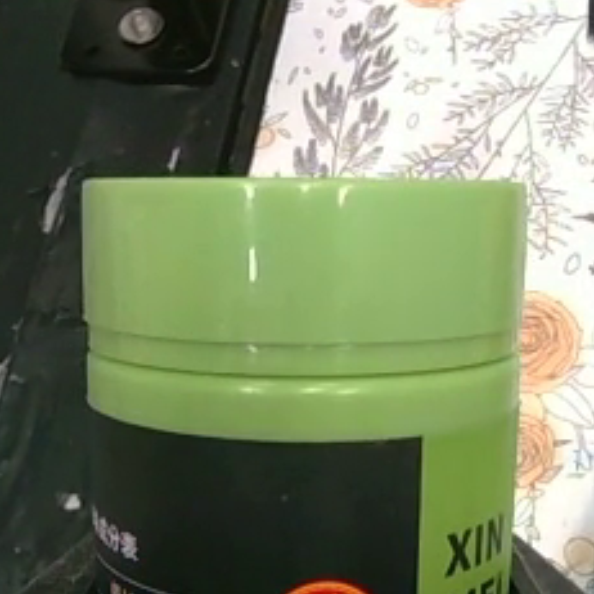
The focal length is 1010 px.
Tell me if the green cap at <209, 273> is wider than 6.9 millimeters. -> yes
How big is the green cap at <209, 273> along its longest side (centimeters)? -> Somewhere around 4 centimeters.
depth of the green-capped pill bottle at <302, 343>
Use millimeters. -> 91 millimeters from the camera.
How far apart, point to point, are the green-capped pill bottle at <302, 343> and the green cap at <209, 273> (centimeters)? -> ~1 centimeter
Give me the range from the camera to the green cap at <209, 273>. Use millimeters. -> I'd say 91 millimeters.
